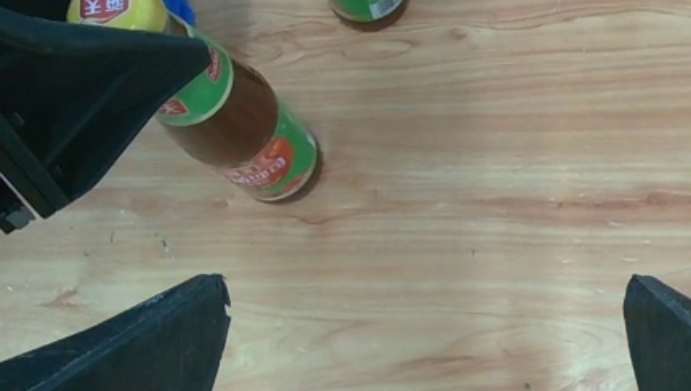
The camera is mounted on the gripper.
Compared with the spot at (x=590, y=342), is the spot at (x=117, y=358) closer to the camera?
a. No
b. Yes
b
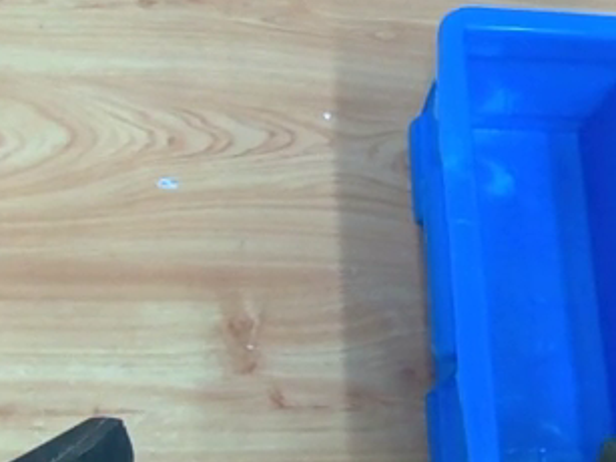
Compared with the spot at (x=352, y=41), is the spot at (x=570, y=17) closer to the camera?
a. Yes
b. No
a
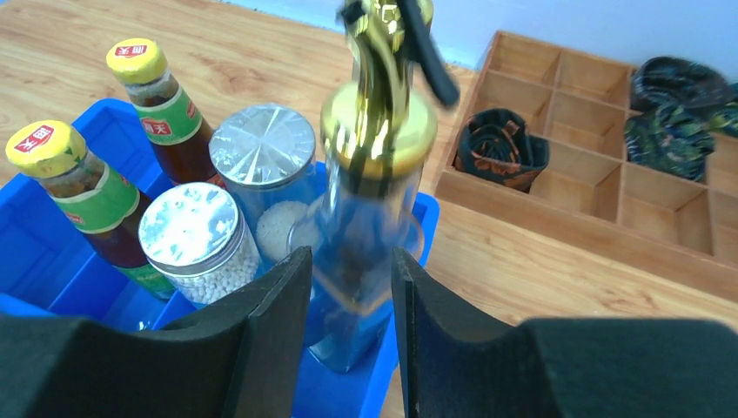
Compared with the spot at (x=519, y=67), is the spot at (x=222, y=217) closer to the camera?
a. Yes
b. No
a
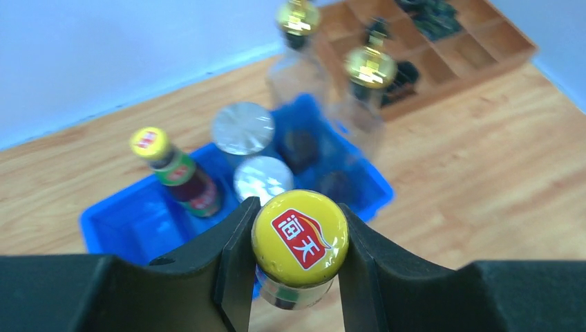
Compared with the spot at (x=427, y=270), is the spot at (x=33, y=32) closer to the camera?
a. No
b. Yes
a
